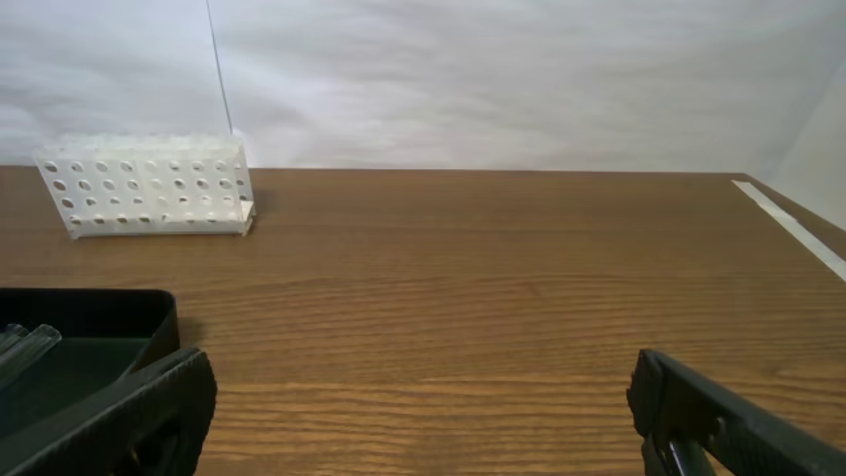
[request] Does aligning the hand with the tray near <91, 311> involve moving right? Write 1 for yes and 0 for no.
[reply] 0
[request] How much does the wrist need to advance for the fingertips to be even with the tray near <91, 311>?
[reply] 152 mm
